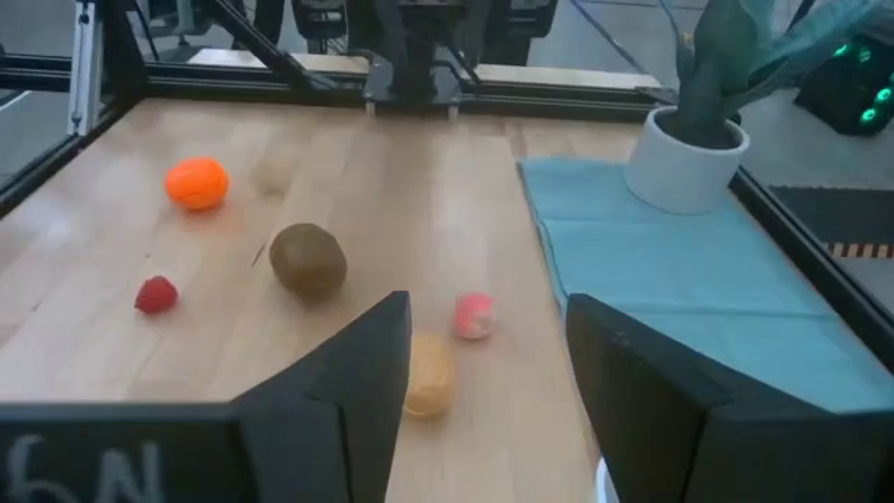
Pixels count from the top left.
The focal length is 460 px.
The approach-axis offset between the TCP and the red berry is 19 cm.
To center on the red berry, the arm must translate left.
